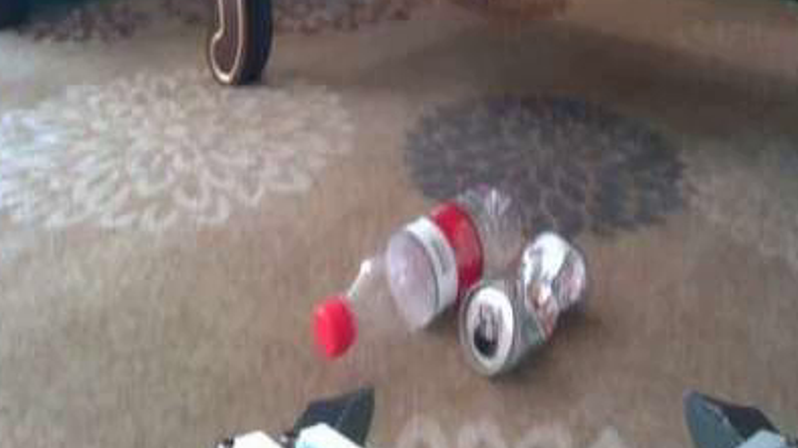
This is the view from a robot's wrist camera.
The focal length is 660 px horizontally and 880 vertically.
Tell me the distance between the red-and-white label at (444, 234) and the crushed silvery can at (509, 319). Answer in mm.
81 millimeters
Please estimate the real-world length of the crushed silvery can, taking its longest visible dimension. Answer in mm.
117 millimeters
